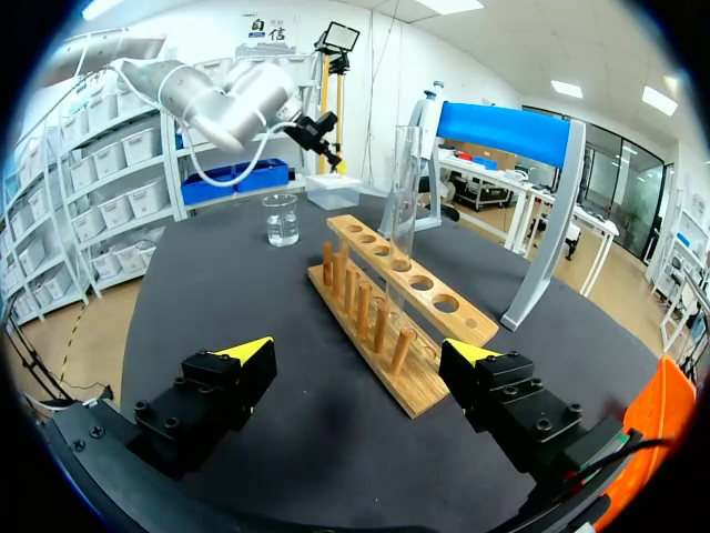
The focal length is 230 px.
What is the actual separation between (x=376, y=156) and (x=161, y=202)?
2348 mm

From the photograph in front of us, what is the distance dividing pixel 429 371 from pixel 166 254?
526mm

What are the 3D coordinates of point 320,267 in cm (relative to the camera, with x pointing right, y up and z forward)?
(-5.7, -1.2, 33.7)

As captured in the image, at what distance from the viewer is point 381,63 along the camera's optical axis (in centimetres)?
202.6

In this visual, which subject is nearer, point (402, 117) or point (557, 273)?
point (557, 273)

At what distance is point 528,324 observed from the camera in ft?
0.83

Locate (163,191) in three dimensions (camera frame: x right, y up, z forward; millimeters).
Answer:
(-1587, 546, 1341)

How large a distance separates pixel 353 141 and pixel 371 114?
390 millimetres

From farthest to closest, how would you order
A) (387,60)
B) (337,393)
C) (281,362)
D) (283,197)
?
(387,60) > (283,197) > (281,362) > (337,393)

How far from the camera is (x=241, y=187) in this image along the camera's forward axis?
1.49 m

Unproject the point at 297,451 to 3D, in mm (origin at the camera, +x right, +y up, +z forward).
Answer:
(-50, -154, 136)

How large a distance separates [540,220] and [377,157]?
2413 millimetres

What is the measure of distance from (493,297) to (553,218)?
151 mm

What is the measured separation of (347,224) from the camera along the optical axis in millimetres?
292

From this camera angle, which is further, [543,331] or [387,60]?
[387,60]

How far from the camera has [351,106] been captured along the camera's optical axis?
7.034 feet

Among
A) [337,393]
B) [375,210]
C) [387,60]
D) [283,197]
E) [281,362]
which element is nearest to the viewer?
[337,393]

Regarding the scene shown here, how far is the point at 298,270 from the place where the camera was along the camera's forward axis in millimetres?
354

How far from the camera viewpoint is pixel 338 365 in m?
0.21

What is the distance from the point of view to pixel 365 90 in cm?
212.0

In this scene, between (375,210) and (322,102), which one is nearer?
(375,210)

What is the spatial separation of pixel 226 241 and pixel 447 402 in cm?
46.9

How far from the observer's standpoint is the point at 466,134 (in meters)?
0.29
